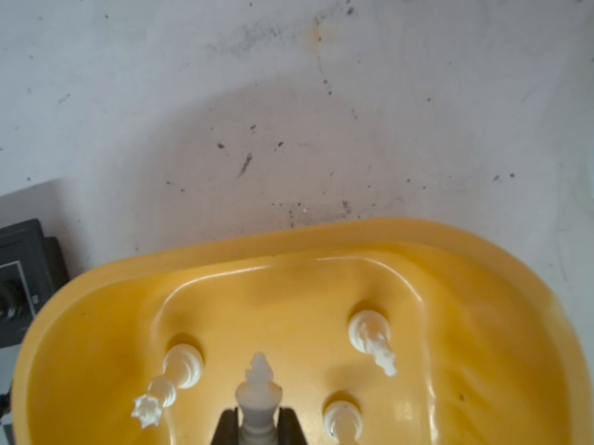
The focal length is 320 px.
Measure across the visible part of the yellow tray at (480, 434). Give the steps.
Real span ≈ 15.6 cm
Edge pixels: (17, 365), (585, 365)
Span in pixels = 585 - 17 = 568 px
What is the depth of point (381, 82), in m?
0.135
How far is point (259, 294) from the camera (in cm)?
14.8
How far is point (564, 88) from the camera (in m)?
0.127
